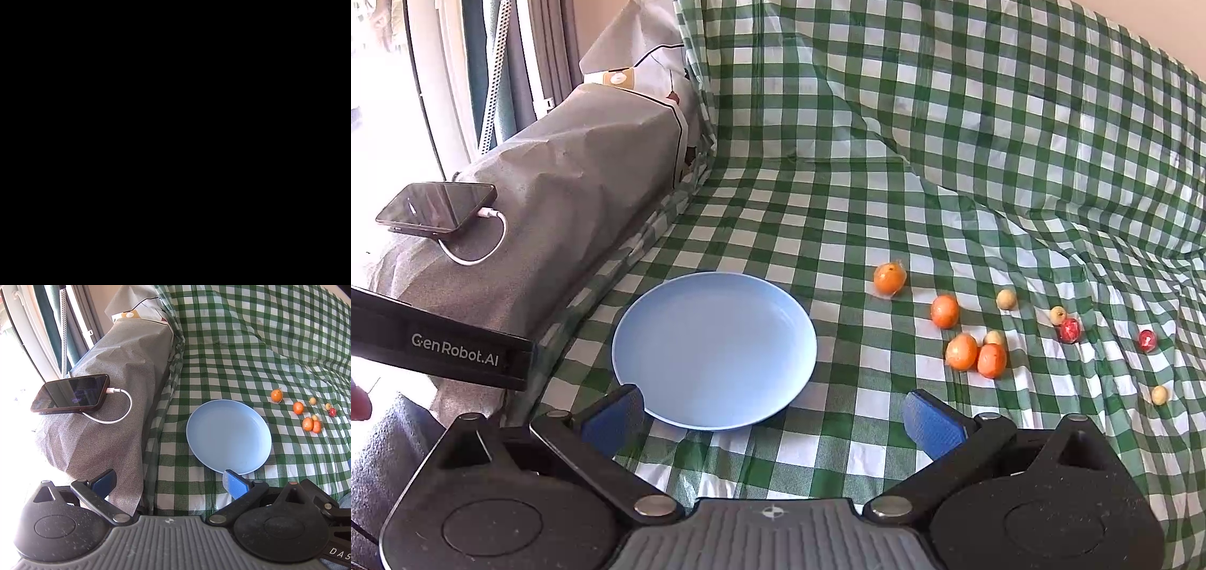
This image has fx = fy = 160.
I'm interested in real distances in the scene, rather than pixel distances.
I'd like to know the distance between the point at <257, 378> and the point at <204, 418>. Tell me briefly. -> Estimated: 0.263 m.
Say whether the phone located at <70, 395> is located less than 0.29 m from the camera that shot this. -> yes
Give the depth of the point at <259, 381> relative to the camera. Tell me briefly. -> Estimated at 0.449 m.
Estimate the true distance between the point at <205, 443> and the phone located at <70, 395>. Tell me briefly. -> Estimated: 0.275 m.
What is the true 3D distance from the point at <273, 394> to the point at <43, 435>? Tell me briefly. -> Close to 0.541 m.
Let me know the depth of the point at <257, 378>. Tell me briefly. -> 0.458 m from the camera.
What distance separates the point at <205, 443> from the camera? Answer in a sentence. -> It's about 0.340 m away.
